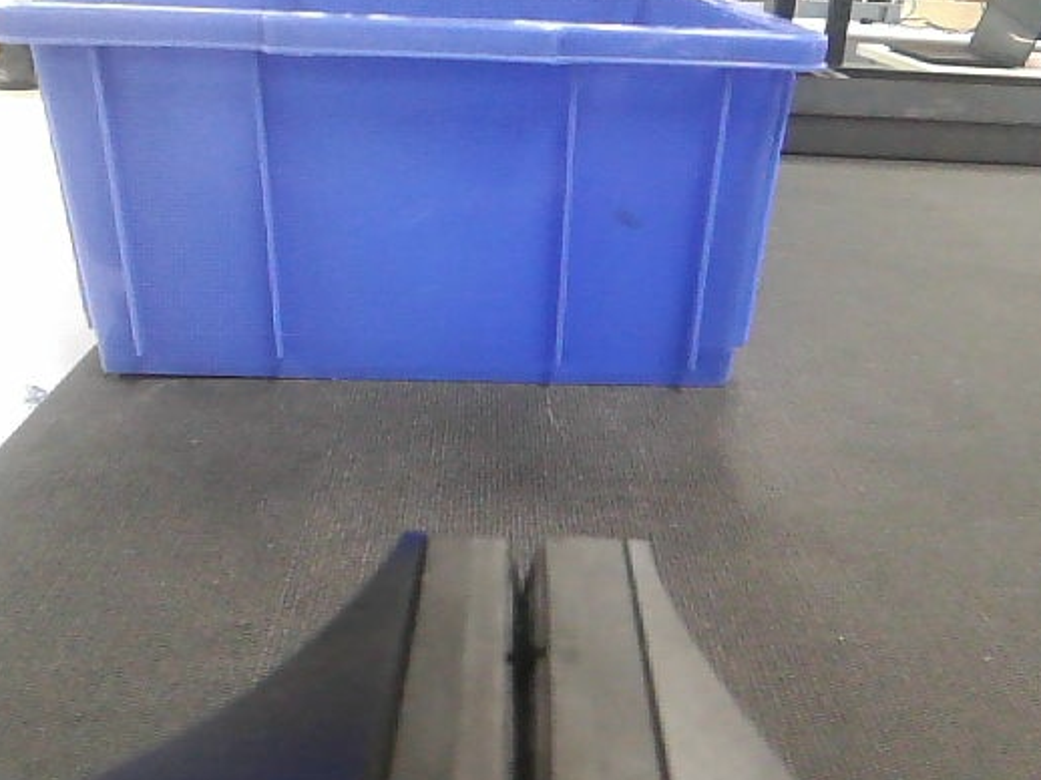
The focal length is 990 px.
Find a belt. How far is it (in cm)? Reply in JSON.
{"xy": [927, 515], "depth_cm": 40.0}
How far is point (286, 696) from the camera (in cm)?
8.1
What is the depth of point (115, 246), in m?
0.448
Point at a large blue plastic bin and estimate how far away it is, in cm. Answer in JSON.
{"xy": [412, 175], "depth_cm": 44.0}
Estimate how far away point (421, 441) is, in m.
0.437
